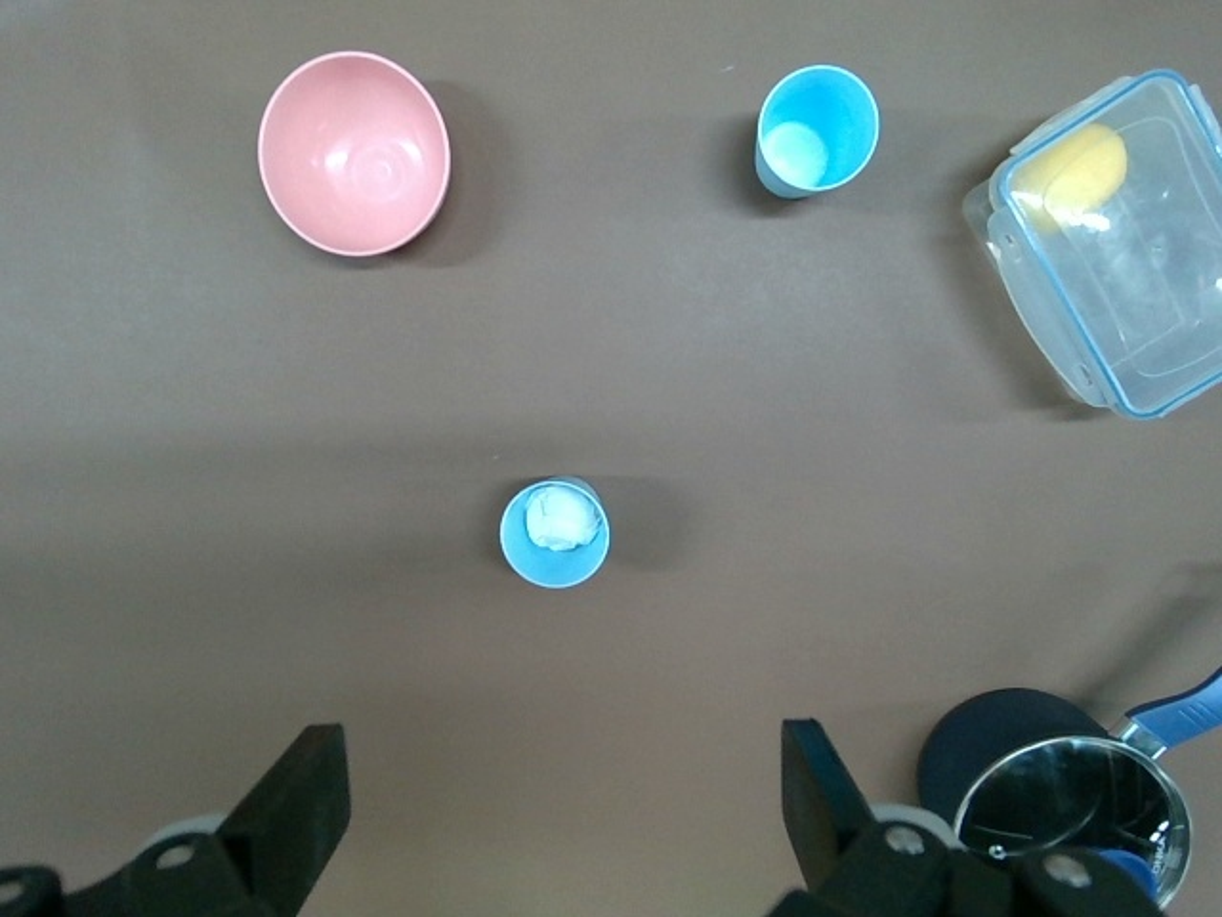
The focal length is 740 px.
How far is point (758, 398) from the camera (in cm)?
57.5
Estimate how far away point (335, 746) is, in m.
0.145
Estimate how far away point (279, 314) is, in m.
0.578
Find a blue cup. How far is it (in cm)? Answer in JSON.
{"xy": [816, 138], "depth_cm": 53.8}
